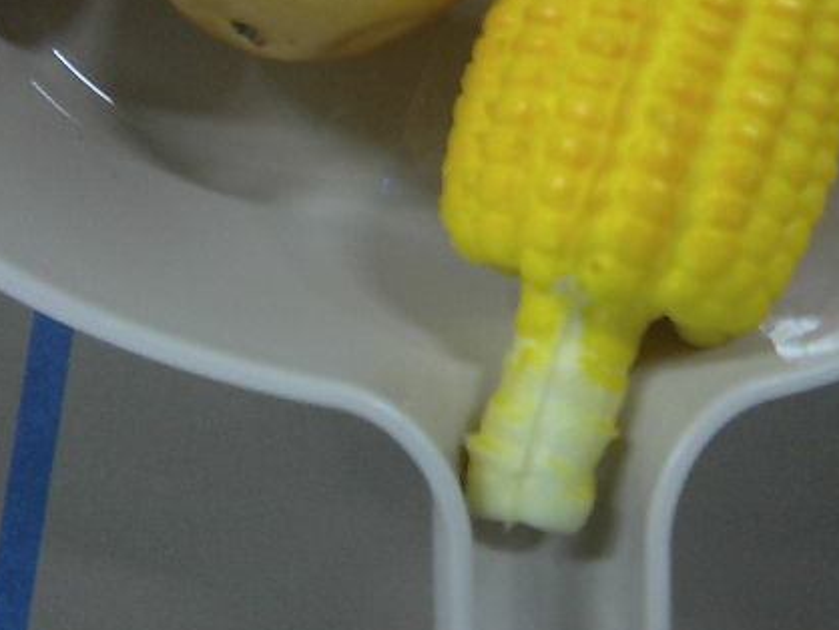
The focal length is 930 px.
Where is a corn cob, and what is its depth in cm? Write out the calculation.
Location: (655, 109)
Endpoints: (474, 56), (837, 157)
Span in pixels = sqrt((837 - 474)**2 + (157 - 56)**2) = 377 px
Real span ~ 5.2 cm
Distance from the camera = focal length * real span / span in pixels = 930 * 5.2 / 377 = 12.8 cm
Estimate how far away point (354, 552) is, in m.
0.21
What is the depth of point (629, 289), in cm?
12.1
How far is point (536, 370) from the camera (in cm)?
12.3
